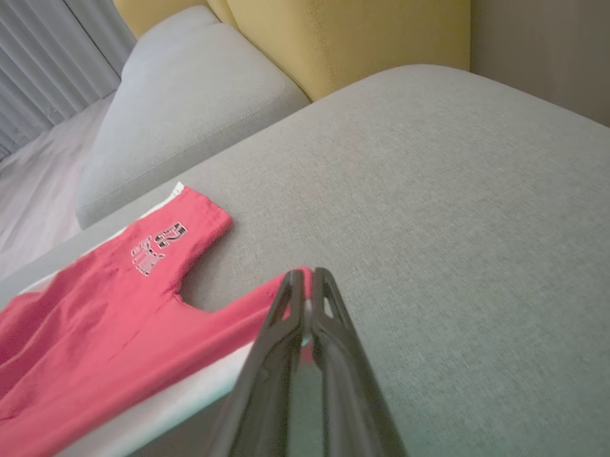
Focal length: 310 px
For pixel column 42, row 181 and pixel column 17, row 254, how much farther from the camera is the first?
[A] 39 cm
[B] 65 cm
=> B
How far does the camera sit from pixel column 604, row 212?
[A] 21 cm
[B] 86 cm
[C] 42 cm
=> A
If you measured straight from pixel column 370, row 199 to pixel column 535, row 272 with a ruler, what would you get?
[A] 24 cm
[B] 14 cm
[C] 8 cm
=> B
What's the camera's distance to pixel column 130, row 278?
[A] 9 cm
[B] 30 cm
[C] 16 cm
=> B
